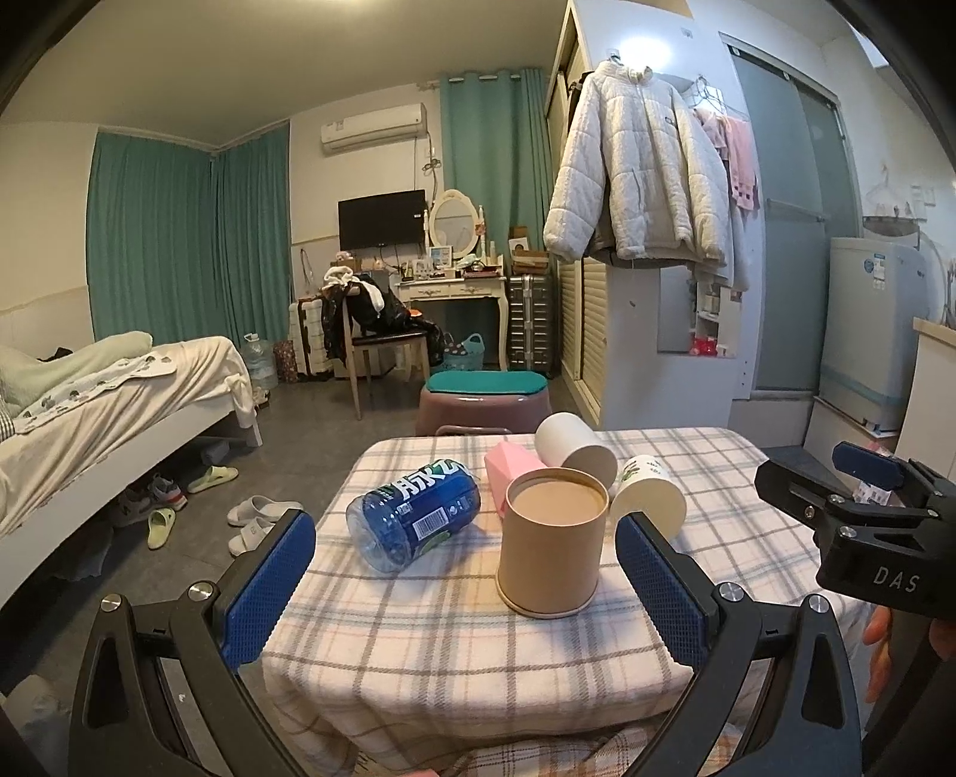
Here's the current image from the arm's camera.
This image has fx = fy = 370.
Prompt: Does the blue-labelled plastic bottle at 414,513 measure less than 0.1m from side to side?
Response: yes

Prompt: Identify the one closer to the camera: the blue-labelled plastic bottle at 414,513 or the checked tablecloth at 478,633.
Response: the checked tablecloth

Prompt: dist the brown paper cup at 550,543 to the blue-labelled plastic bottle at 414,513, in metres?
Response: 0.119m

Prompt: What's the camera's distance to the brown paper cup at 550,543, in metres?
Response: 0.222m

